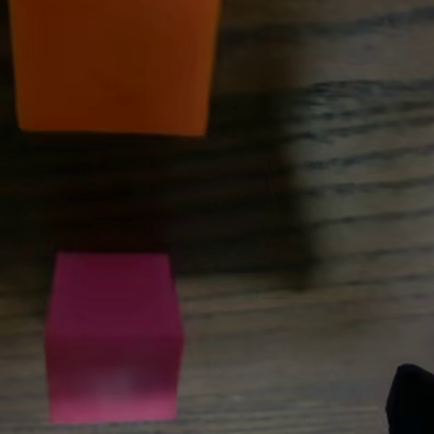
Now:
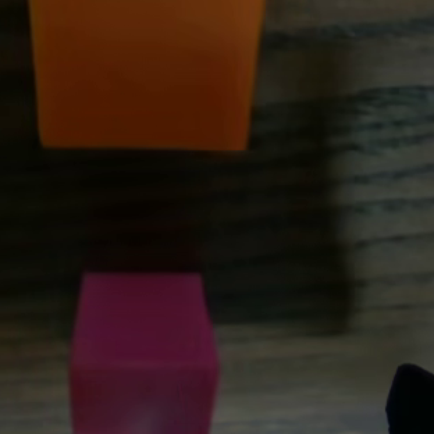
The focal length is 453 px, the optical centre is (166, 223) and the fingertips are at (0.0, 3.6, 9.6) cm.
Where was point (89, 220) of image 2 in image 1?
[62, 203]
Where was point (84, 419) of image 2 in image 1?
[59, 390]
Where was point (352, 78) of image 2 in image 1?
[304, 73]
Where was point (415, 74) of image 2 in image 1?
[360, 69]
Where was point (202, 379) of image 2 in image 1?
[168, 352]
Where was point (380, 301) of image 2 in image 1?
[334, 277]
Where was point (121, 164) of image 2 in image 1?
[92, 150]
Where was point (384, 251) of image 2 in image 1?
[336, 231]
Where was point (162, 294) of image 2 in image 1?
[131, 270]
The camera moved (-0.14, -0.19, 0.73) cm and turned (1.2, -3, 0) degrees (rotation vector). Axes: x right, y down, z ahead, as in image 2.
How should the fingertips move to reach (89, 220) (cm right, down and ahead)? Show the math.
Same point in image 1: (62, 203)
Lens distortion: small
With the camera's turn undone = (62, 203) rotated by (-1.2, 3, 0) degrees = (87, 213)
Parallax in y = 213 - 220 = -7 px, too small to triangulate
Depth: about 9.0 cm
Right of the camera = (x - centre x) * depth / focal length = (89 - 166) * 9.0 / 453 = -1.5 cm
Down from the camera = (y - centre y) * depth / focal length = (220 - 223) * 9.0 / 453 = -0.1 cm
Offset = (right, down, depth) - fingertips = (-1.5, -0.1, 9.0) - (0.0, 3.6, 9.6) = (-1.5, -3.7, -0.6) cm
Is that point where the fingertips would close? no
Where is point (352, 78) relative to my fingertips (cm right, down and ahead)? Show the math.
Same point in image 1: (304, 73)
Lens distortion: small
With the camera's turn undone = (304, 73) rotated by (-1.2, 3, 0) degrees = (329, 81)
Parallax in x = 329 - 352 = -23 px
Pixels from centre = 329 - 166 = 163 px
Depth = (focal length * move right - pixels from centre * move ahead) / parallax = (453 * (-0.14) - 163 * 0.73) / (-23) = (-63.42 - 118.99) / (-23) = -182.41 / (-23) = 7.9 cm
Right of the camera = (x - centre x) * depth / focal length = (352 - 166) * 7.9 / 453 = 3.2 cm
Down from the camera = (y - centre y) * depth / focal length = (78 - 223) * 7.9 / 453 = -2.5 cm
Offset = (right, down, depth) - fingertips = (3.2, -2.5, 7.9) - (0.0, 3.6, 9.6) = (3.2, -6.1, -1.7) cm
Is that point where the fingertips would close? no
